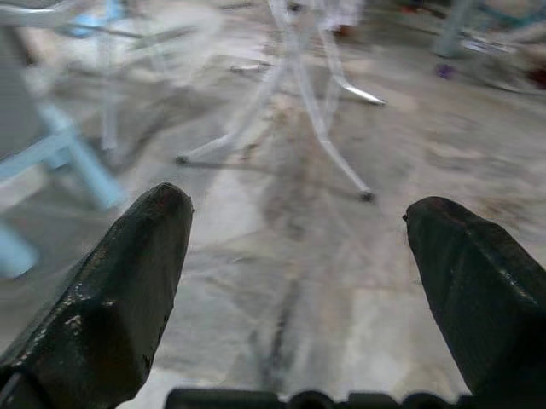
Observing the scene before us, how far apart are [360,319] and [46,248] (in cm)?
80.9

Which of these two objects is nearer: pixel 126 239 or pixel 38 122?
pixel 126 239

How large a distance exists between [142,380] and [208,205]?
938 millimetres

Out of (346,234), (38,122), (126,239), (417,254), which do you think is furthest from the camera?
(346,234)

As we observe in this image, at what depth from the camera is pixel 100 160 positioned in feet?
3.545

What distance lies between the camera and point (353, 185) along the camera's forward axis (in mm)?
1067

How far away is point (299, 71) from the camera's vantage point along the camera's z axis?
85.0 cm

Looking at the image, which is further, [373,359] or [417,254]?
[373,359]

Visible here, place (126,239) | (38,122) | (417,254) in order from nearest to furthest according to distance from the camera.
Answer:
(126,239), (417,254), (38,122)

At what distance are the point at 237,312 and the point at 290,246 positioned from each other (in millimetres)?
219

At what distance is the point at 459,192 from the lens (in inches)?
42.00

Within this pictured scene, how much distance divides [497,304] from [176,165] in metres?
1.089

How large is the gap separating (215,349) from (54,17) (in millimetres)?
879

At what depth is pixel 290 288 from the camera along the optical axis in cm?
86.1

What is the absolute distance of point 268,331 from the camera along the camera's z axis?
79.9cm

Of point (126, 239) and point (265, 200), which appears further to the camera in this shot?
point (265, 200)

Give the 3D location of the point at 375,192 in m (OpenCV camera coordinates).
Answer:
(0.309, -0.022, 1.049)

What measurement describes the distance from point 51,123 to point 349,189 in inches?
31.13

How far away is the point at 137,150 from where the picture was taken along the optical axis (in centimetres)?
111.9

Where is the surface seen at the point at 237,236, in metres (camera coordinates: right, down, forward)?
(-0.097, 0.098, 0.939)

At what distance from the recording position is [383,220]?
98.9 centimetres

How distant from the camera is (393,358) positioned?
78.0 centimetres

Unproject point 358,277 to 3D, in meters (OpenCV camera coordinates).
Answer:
(0.217, 0.196, 0.885)
